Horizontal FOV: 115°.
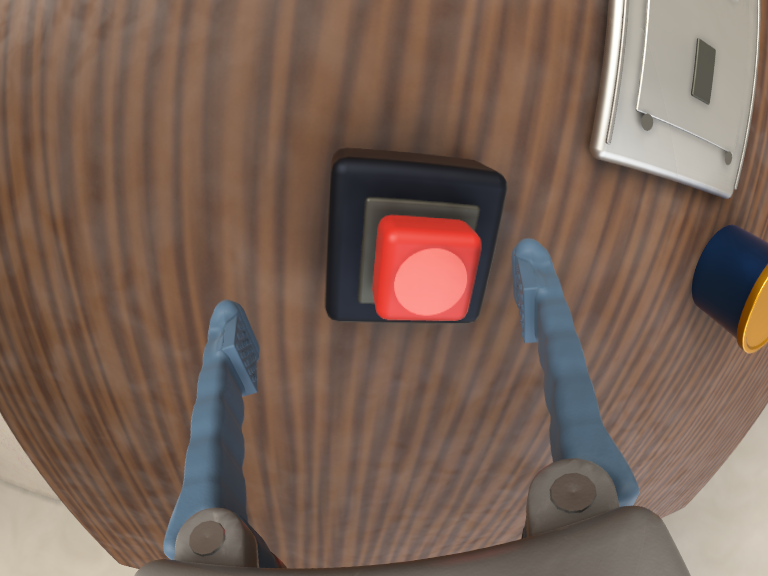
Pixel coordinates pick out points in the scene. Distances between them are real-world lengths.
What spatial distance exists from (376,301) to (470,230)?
52mm

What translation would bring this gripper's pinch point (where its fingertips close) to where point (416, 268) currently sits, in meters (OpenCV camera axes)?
(0.016, -0.013, -0.018)

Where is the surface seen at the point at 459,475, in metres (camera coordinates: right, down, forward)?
(0.081, 0.201, 0.372)

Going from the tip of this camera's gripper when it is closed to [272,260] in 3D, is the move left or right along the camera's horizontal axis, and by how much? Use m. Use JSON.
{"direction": "left", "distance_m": 0.068}

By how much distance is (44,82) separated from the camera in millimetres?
155

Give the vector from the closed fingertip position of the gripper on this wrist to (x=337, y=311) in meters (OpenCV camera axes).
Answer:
(-0.022, 0.007, 0.025)

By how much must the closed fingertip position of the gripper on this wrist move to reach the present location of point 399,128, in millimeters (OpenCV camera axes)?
(11, -97, 31)

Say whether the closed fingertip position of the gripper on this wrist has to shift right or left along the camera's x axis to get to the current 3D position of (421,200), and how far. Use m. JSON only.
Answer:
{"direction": "right", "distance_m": 0.020}

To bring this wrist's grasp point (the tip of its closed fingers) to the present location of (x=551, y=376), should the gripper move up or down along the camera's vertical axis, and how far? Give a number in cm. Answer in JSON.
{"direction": "down", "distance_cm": 2.0}

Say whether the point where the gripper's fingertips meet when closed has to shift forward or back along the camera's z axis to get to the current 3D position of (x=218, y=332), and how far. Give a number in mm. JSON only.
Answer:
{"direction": "back", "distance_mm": 21}

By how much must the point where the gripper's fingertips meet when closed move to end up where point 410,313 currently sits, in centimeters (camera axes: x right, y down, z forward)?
(1.4, 0.6, -0.7)

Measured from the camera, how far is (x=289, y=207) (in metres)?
0.222

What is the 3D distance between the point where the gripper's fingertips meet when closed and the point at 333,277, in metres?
0.030

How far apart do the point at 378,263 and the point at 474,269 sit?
0.042 m

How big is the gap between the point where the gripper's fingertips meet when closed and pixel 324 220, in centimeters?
7.7

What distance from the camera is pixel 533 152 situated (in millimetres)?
222

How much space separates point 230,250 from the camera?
230 mm

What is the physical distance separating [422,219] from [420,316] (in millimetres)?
43

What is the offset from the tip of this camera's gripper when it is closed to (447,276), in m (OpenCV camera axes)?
(0.030, -0.010, -0.015)

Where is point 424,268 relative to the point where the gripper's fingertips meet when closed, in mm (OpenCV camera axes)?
(19, -13, -18)
